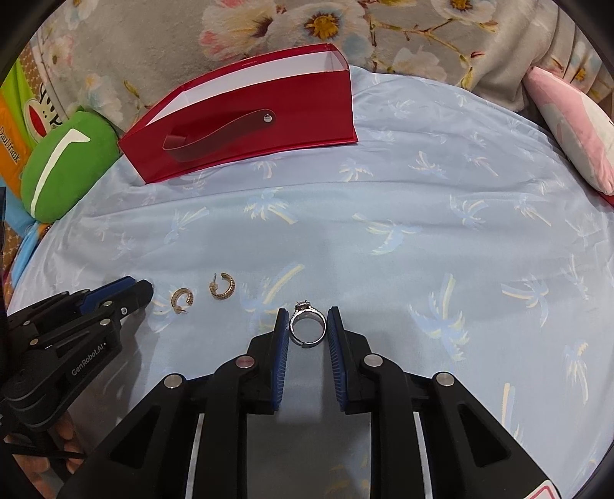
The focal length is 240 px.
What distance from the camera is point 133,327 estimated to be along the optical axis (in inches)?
5.54

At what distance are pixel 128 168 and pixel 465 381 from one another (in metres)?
0.58

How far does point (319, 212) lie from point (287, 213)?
27mm

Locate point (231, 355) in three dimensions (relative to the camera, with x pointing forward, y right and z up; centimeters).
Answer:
(12.4, -4.4, -5.6)

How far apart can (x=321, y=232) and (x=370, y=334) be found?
0.08 metres

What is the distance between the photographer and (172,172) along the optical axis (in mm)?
288

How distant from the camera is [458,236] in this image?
0.15 meters

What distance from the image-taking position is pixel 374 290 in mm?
138

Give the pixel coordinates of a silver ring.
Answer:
[307,326]

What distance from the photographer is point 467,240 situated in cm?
15.1

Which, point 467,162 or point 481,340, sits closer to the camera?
point 481,340

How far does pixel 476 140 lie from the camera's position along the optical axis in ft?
0.85

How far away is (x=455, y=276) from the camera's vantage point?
13.4 centimetres

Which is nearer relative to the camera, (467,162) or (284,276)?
(284,276)

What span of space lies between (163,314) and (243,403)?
11.9 cm

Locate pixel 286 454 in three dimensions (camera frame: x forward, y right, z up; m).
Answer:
(0.086, -0.010, -0.095)

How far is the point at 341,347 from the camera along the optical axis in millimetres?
90

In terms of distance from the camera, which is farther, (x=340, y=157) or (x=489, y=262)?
(x=340, y=157)
